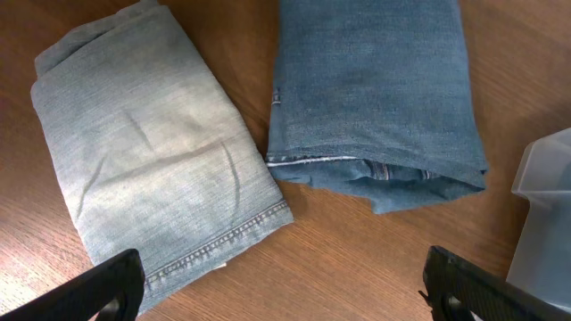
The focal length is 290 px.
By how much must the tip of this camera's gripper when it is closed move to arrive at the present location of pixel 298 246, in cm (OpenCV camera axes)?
(1.2, 4.9, 18.8)

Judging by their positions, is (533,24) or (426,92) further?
(533,24)

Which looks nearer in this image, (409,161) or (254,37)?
(409,161)

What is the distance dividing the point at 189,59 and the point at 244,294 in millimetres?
228

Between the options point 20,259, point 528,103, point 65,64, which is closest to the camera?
point 65,64

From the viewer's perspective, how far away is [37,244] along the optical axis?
0.27 meters

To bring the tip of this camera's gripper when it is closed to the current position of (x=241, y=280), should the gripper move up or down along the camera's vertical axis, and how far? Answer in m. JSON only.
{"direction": "down", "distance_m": 0.080}

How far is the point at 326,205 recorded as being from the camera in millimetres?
291

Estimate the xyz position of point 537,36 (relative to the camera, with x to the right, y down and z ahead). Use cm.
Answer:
(29.1, -14.6, 33.3)

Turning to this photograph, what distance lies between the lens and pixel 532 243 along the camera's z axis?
10.95 inches

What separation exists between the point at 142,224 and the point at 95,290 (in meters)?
0.18

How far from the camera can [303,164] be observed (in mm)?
263

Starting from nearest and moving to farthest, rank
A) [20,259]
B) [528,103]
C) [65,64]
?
1. [65,64]
2. [20,259]
3. [528,103]

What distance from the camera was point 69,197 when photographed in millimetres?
236

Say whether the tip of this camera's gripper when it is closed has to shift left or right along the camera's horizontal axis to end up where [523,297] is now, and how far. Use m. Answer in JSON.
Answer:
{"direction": "right", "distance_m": 0.053}

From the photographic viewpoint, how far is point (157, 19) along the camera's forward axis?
0.27 m

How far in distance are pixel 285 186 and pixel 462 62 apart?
20.4 centimetres

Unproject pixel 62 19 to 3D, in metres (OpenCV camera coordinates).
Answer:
(-0.242, -0.154, 0.310)

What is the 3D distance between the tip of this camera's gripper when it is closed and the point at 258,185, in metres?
0.17

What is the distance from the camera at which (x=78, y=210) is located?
0.769ft

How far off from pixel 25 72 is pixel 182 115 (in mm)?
188

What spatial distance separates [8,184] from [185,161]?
185mm

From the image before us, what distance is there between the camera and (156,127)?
0.832 ft

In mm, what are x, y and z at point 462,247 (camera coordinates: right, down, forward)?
(177, 87, 290)

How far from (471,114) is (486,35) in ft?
0.46

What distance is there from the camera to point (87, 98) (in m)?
0.24

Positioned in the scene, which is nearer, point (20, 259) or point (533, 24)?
point (20, 259)
